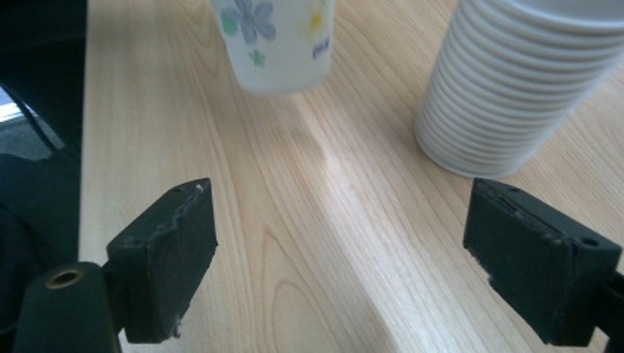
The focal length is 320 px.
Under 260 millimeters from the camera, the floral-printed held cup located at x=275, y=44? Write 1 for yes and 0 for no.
1
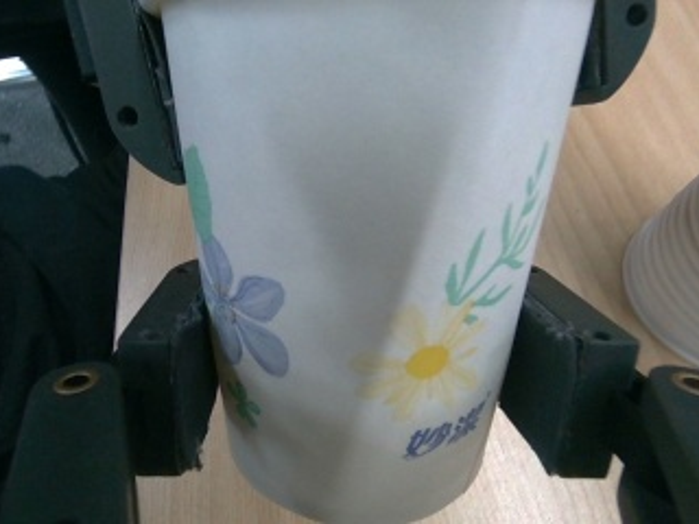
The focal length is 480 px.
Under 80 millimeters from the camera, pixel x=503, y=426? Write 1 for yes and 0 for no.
0
